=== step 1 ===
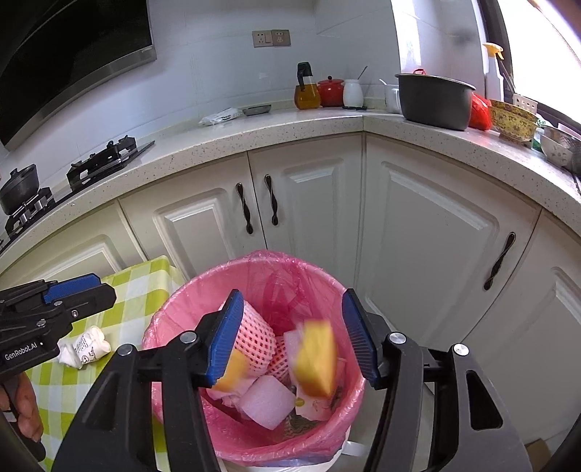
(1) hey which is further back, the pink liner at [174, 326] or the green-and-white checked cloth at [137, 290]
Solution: the green-and-white checked cloth
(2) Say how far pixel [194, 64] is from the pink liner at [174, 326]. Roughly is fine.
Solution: approx. 38 inches
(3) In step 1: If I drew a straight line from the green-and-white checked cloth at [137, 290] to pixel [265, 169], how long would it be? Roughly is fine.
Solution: approx. 14 inches
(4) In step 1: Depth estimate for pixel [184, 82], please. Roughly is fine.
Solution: approx. 27 inches
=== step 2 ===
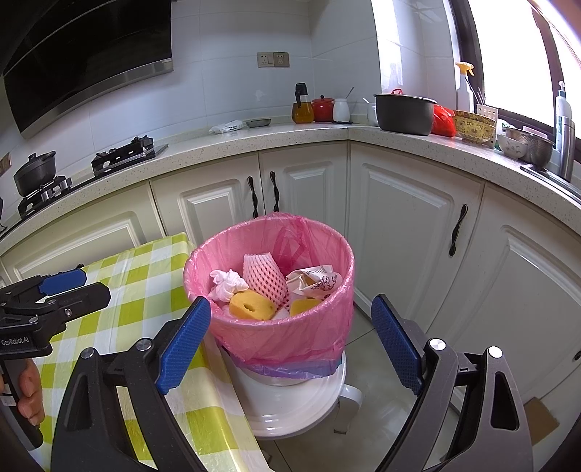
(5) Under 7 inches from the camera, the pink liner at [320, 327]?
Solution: no
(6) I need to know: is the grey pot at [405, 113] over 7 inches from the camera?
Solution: yes
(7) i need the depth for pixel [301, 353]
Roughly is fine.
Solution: approx. 10 inches
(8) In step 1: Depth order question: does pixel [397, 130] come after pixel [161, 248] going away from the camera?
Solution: no
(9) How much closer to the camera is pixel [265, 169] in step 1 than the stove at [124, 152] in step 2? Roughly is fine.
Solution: 3 inches
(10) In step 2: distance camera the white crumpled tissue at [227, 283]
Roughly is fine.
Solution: approx. 13 inches
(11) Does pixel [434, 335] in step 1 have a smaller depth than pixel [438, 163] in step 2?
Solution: no
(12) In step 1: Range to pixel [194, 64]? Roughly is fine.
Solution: approx. 26 inches
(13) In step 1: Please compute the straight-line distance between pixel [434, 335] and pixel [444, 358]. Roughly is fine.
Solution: approx. 22 inches
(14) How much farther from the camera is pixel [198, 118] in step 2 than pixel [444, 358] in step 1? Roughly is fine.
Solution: 33 inches
